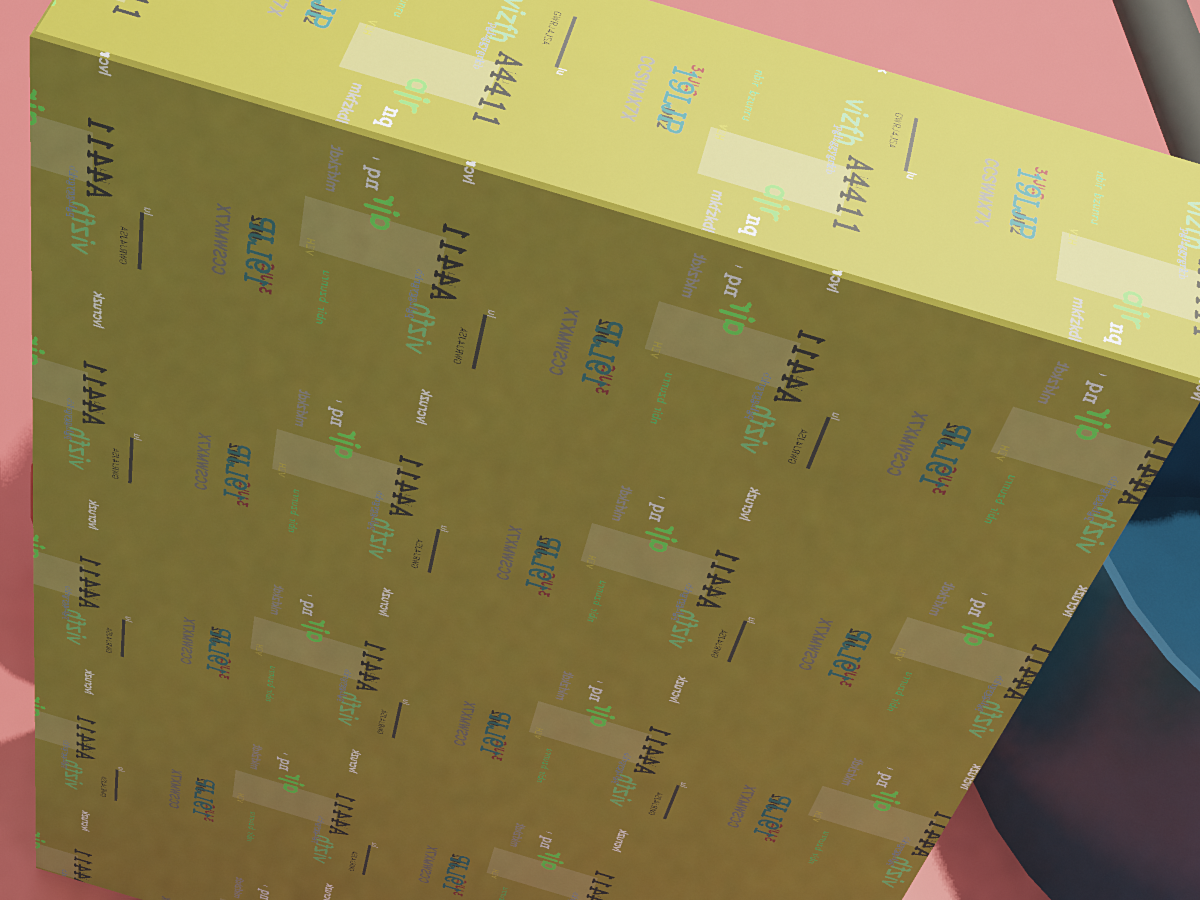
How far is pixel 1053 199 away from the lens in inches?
16.09

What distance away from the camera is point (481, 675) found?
1.630ft

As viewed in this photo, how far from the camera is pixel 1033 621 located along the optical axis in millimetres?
442

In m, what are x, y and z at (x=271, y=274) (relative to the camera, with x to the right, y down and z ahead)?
(-0.060, -0.032, 0.418)

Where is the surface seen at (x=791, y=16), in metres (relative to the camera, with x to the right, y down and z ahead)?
(0.075, -0.170, 0.896)

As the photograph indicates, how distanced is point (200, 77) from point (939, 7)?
57.9 cm

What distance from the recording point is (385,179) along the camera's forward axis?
1.292 ft

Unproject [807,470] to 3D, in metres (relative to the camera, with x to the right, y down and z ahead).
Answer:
(0.039, 0.004, 0.425)

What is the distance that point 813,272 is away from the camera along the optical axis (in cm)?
38.8

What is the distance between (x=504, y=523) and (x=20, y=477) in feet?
0.917

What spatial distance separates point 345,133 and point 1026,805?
351 millimetres

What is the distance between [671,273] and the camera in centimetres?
39.5

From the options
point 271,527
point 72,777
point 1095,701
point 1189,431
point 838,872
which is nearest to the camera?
point 271,527

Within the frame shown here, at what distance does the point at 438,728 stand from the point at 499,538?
0.241ft

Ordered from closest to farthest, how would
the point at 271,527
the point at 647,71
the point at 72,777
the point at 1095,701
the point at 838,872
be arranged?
the point at 647,71 → the point at 271,527 → the point at 838,872 → the point at 72,777 → the point at 1095,701

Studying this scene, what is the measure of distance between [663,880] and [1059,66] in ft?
1.560

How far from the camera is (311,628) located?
49.8cm

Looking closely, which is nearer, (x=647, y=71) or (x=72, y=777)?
(x=647, y=71)

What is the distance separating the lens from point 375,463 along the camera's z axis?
0.451m

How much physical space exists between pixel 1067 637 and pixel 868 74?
0.242 meters

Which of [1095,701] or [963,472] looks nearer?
[963,472]

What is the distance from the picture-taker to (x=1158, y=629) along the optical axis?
0.728 meters
